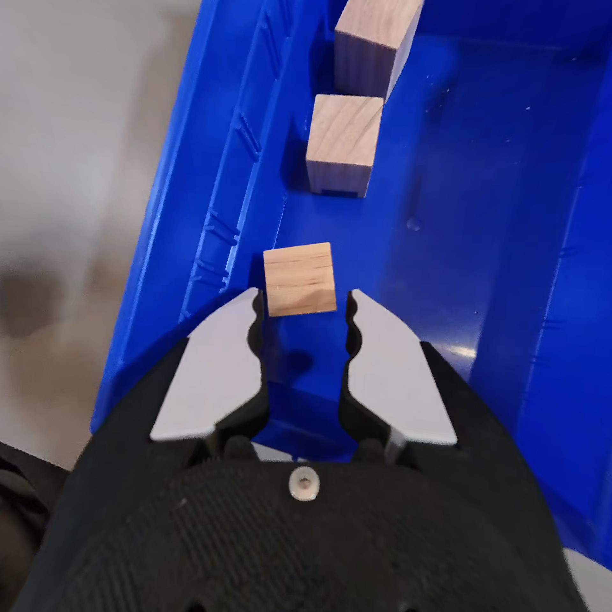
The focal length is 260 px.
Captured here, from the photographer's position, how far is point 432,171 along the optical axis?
175mm

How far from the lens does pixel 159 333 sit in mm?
103

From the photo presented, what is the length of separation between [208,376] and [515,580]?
7.6 cm

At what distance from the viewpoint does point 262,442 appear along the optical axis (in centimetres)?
13.7

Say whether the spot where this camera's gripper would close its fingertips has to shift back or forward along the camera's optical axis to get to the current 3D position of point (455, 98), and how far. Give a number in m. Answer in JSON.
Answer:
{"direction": "forward", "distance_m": 0.029}

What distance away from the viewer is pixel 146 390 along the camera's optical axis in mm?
73

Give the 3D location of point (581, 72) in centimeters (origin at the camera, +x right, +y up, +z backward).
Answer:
(17.8, 15.0, -16.6)

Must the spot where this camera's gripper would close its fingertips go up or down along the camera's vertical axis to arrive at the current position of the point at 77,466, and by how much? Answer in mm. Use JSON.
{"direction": "down", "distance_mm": 42}

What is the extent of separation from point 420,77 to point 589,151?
4.63 inches

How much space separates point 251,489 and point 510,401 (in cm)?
18.2

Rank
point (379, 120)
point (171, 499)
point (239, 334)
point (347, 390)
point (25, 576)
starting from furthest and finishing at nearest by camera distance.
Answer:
point (25, 576) > point (379, 120) > point (239, 334) > point (347, 390) > point (171, 499)

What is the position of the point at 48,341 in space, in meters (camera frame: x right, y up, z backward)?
(-0.210, -0.029, -0.209)

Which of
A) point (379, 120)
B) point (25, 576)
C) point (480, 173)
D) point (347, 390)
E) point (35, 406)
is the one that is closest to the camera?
point (347, 390)

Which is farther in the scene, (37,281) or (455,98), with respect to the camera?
(37,281)

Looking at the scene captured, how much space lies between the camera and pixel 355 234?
18.0 cm

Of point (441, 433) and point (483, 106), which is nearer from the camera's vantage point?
point (441, 433)

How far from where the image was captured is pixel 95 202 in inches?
8.22

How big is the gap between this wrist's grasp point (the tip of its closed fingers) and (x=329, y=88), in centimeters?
15.8

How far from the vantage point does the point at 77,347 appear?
0.205 m

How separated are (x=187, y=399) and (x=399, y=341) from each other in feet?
0.236

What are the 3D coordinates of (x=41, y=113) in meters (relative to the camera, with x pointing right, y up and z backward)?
(-0.225, 0.163, -0.218)

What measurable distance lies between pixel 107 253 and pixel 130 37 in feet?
0.589

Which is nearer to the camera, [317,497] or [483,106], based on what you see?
[317,497]

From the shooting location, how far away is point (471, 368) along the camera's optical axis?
16.7 centimetres

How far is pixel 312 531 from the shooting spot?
0.044m

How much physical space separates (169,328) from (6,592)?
0.344 metres

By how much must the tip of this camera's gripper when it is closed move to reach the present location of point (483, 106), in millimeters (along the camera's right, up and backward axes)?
(120, 127, -27)
